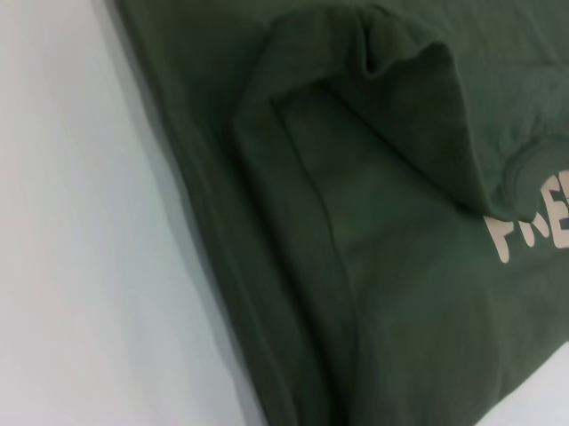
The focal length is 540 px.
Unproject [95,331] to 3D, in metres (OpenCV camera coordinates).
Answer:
(-0.057, 0.036, 0.171)

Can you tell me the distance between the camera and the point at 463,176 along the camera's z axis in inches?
10.52

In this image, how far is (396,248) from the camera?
0.253 meters

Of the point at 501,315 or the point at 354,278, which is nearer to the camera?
the point at 354,278

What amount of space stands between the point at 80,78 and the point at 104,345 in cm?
9.2

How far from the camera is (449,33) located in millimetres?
358

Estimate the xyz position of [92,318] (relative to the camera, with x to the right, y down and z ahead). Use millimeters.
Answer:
(-59, 32, 171)

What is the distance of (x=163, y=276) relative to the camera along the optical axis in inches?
7.46

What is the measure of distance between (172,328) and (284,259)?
55 millimetres

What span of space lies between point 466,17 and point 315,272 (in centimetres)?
25.1

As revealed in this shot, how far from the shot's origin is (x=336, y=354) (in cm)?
21.8

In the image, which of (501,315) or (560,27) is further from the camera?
(560,27)

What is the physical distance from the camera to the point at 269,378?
20.2 centimetres

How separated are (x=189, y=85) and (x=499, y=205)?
0.630ft

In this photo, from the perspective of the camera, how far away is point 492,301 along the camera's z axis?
285mm

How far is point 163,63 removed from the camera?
0.210 meters

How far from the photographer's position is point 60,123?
18.2cm

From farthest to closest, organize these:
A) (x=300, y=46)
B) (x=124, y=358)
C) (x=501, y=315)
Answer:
(x=501, y=315)
(x=300, y=46)
(x=124, y=358)

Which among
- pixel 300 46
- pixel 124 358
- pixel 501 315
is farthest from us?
pixel 501 315

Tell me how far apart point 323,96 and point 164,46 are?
80 mm

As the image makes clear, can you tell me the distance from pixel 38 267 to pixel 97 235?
0.069 ft

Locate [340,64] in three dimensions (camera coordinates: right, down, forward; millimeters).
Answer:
(25, -61, 217)

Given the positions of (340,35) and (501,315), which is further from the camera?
(501,315)
